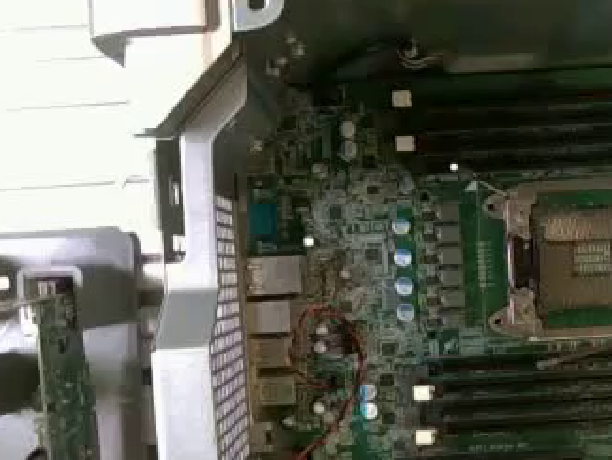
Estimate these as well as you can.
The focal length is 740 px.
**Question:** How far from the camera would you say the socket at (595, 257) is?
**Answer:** Somewhere near 34.1 cm.

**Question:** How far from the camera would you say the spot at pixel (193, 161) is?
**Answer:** Somewhere near 23.0 cm.

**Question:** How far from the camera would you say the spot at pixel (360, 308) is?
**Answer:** Somewhere near 35.6 cm.

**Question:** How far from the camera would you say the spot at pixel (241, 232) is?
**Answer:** Somewhere near 33.9 cm.

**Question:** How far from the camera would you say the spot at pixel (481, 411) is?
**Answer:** Somewhere near 34.4 cm.

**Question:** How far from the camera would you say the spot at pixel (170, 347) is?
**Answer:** Somewhere near 21.2 cm.

